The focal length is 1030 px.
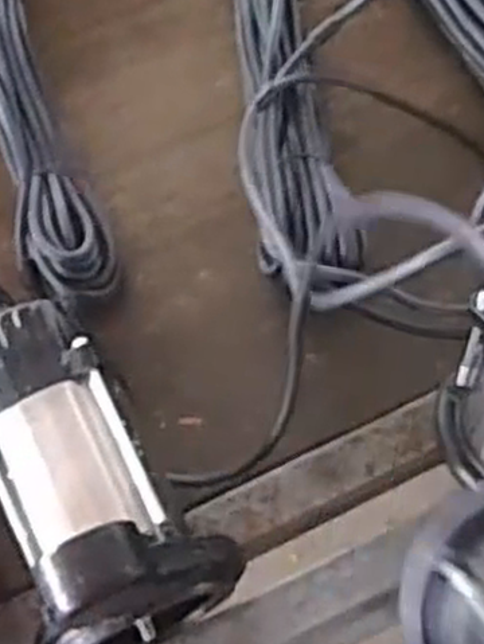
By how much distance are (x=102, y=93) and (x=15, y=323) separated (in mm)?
257

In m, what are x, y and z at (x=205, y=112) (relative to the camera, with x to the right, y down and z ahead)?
(-0.028, -0.160, 0.786)

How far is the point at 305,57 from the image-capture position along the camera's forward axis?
0.739 m

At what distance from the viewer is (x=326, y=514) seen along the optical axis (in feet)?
2.157

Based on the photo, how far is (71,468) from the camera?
59.3 centimetres

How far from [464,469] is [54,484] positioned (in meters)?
0.246

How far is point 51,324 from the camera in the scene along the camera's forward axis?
620 millimetres

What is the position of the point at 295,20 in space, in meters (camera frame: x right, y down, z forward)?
(0.039, -0.222, 0.760)

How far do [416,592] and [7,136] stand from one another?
434 millimetres

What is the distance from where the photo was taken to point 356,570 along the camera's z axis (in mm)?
642

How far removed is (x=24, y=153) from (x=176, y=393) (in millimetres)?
196

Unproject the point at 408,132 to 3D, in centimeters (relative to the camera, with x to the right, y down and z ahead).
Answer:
(12.3, -14.0, 76.0)

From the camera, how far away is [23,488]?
0.589 metres

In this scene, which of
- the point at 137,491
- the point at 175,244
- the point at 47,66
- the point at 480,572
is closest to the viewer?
the point at 480,572

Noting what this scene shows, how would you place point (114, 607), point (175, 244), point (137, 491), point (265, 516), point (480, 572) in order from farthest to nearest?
point (175, 244), point (265, 516), point (137, 491), point (114, 607), point (480, 572)

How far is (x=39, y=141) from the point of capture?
28.70 inches

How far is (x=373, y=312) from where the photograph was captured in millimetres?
669

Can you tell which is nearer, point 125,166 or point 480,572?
point 480,572

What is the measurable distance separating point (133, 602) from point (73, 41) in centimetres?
47.4

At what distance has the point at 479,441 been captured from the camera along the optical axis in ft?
2.084

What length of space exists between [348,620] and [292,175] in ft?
0.959

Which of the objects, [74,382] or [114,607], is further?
[74,382]

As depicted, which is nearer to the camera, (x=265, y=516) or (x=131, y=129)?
(x=265, y=516)
